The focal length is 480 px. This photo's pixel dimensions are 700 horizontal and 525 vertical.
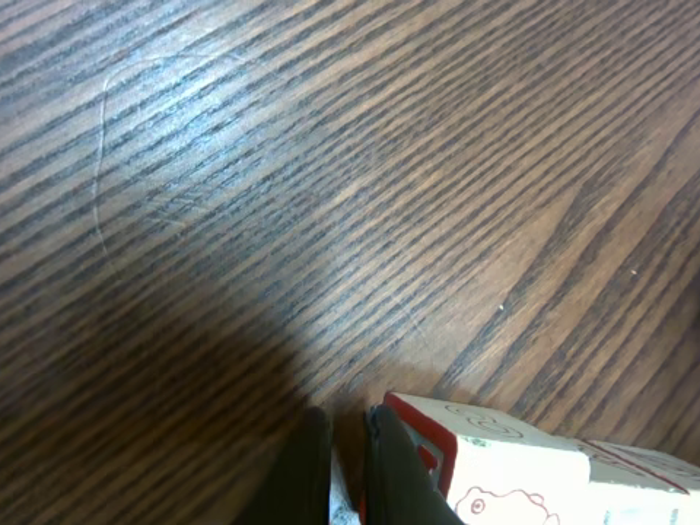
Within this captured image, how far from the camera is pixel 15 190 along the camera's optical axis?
0.082 m

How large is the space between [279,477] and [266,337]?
0.036 metres

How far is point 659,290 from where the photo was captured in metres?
0.135

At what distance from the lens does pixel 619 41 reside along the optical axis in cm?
12.6

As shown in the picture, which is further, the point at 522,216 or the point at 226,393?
the point at 522,216

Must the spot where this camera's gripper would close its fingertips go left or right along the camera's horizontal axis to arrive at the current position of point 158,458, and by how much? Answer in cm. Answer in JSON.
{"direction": "left", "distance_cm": 3.5}

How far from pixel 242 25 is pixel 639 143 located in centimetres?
10.8

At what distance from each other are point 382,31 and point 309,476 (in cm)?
9.0

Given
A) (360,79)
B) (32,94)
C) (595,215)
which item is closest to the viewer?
(32,94)

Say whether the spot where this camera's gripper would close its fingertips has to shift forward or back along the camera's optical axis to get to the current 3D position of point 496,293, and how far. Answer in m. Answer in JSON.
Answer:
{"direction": "forward", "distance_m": 0.021}

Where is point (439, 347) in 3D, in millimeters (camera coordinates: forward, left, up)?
(112, -21, -20)

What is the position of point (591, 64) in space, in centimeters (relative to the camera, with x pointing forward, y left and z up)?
(12.4, -6.3, 5.2)

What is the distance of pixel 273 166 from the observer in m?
0.097

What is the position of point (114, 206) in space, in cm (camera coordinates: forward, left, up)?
(8.8, 4.4, 1.1)

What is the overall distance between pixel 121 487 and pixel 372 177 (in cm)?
8.0

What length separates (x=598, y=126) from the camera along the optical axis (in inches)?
4.93

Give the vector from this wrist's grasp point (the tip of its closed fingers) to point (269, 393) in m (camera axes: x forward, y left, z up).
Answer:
(0.003, 0.014, 0.007)

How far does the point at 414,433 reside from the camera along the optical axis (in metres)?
0.096

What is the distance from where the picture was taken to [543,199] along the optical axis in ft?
0.394

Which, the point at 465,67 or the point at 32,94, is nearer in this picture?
the point at 32,94

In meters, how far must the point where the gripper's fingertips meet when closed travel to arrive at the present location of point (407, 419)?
0.015

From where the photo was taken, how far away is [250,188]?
96 mm

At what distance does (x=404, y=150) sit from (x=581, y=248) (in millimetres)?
56

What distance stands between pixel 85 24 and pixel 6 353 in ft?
0.201

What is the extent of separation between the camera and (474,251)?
114 mm

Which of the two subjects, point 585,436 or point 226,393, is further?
point 585,436

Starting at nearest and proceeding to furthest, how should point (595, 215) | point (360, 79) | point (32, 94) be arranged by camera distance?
point (32, 94), point (360, 79), point (595, 215)
